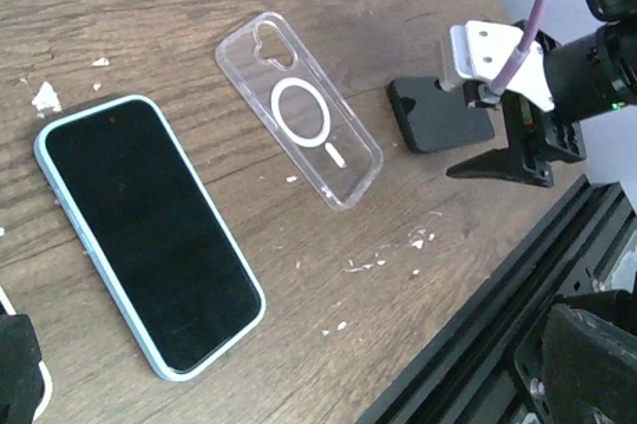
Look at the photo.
<question>Check whether the end effector's approach axis comes within 5.1 cm of the phone case seen at (295, 100). (yes/no)</question>
<answer>No.</answer>
<question>I'd like the distance from the camera to the phone case seen at (295, 100).</question>
<answer>About 41.5 cm.</answer>
